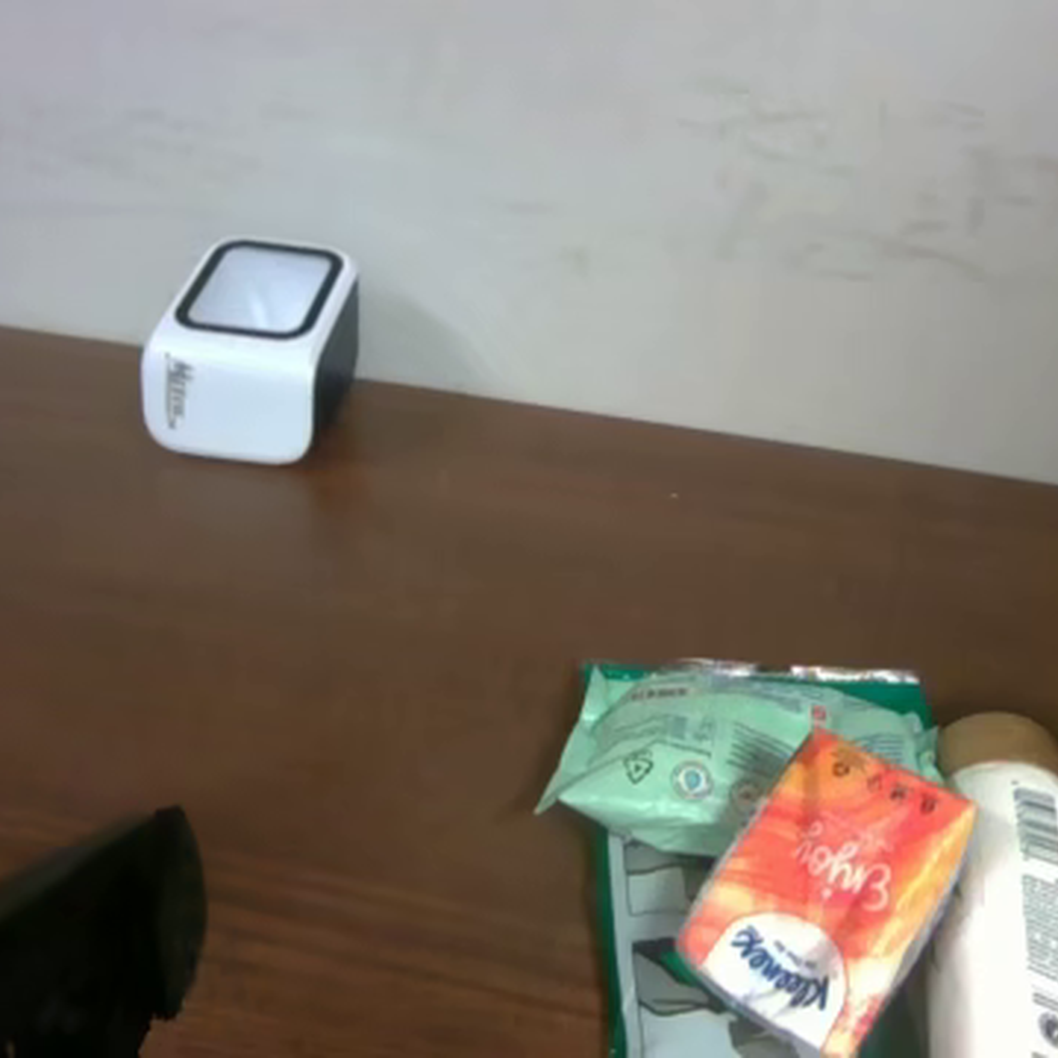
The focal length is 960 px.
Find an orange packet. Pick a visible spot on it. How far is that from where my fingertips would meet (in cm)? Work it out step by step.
Where the fingertips would meet: at (644, 875), depth ≈ 9.5 cm
Orange packet: at (821, 897), depth ≈ 24.6 cm
Ahead = object depth - fingertip depth = 24.6 - 9.5 = 15.1 cm
Right of the fingertips ≈ 4.5 cm
Down from the fingertips ≈ 6.2 cm
Total distance = √(ahead² + right² + down²) = √(15.1² + 4.5² + 6.2²) = 16.9 cm
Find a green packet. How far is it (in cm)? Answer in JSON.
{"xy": [692, 730], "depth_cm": 31.3}
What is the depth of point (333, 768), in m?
0.332
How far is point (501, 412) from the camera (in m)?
0.614
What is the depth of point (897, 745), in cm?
30.5
